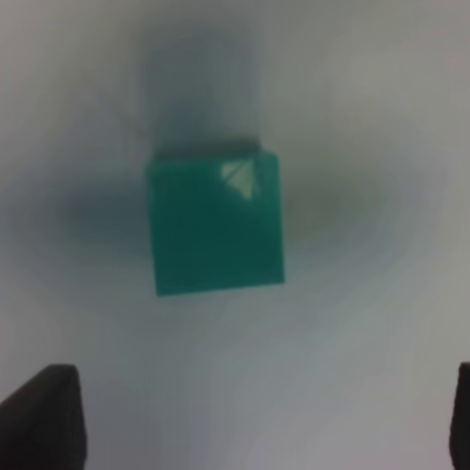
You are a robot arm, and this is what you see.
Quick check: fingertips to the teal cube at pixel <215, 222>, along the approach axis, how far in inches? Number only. 2.3
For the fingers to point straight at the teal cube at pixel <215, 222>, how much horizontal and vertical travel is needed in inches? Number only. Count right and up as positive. [-0.6, +0.5]
